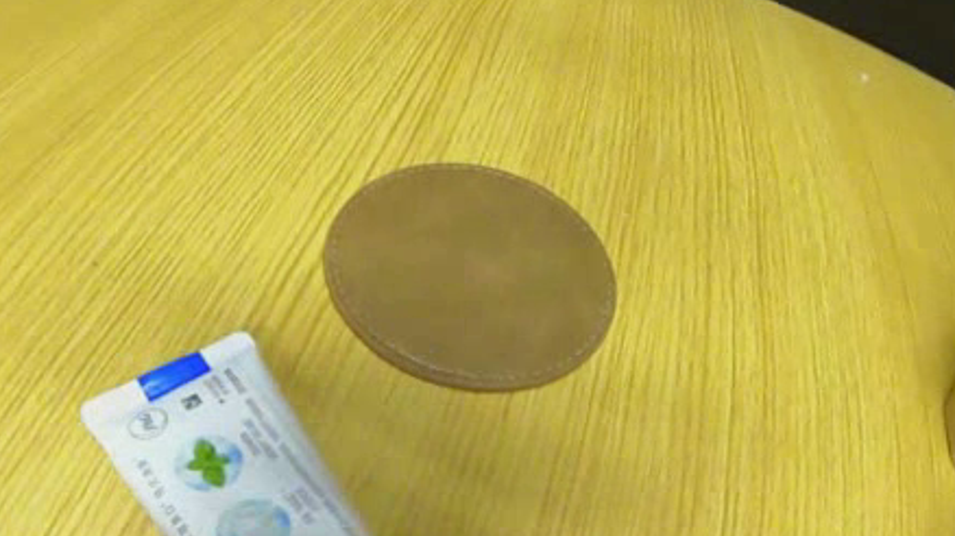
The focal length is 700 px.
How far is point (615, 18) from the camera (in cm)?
35.1
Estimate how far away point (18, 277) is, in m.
0.200
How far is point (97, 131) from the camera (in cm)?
24.5
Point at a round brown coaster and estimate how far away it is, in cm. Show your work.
Pixel: (467, 260)
Edges: (328, 276), (613, 276)
Apparent span = 613 - 328 = 285 px
Physical span: about 9.3 cm
Depth = focal length * physical span / apparent span = 700 * 9.3 / 285 = 22.8 cm
